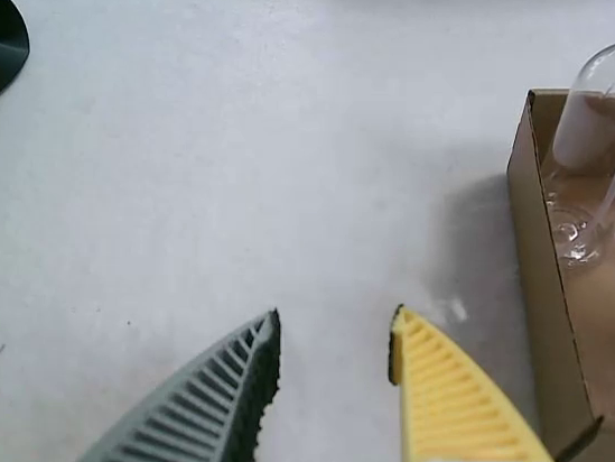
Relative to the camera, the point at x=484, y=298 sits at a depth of 0.221 m.
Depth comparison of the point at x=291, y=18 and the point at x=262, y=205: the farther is the point at x=291, y=18.
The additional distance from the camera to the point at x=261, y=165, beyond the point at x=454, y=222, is 0.039 m.
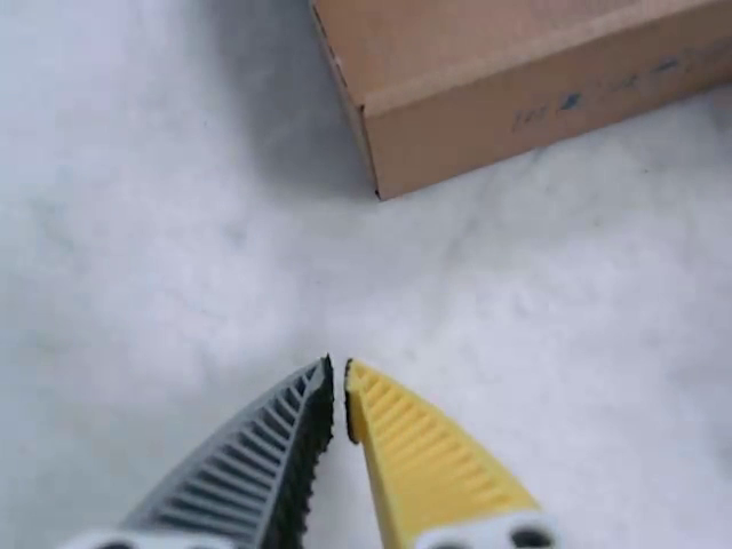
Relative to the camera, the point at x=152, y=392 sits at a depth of 0.144 m.
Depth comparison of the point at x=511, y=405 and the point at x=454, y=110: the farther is the point at x=511, y=405.
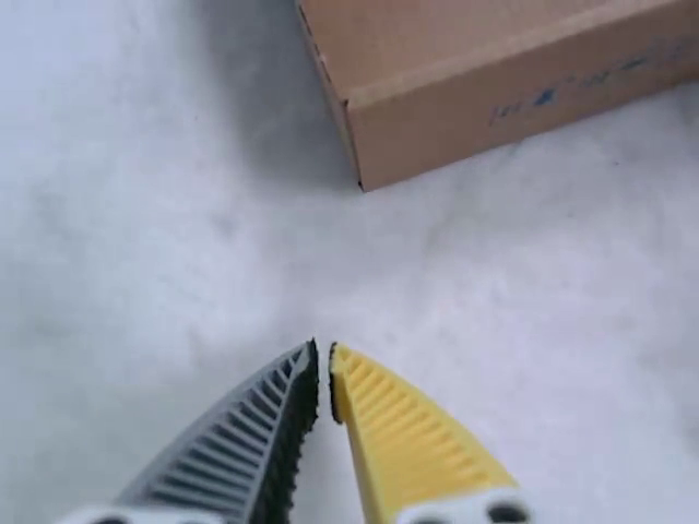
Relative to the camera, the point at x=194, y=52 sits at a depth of 0.163 m.
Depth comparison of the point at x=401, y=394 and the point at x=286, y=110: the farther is the point at x=286, y=110.
